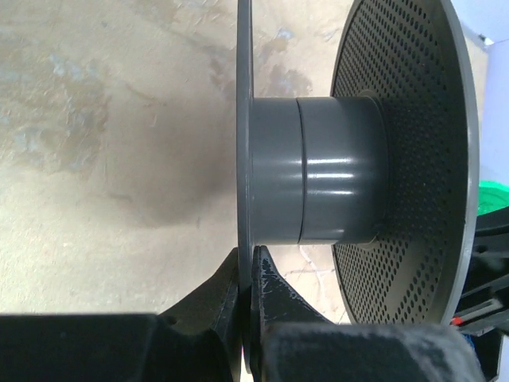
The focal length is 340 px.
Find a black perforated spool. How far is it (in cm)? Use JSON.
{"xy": [402, 55], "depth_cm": 12.4}
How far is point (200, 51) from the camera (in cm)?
28.7
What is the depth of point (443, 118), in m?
0.102
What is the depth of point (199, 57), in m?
0.288
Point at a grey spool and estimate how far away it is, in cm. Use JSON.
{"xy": [357, 159], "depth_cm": 13.3}
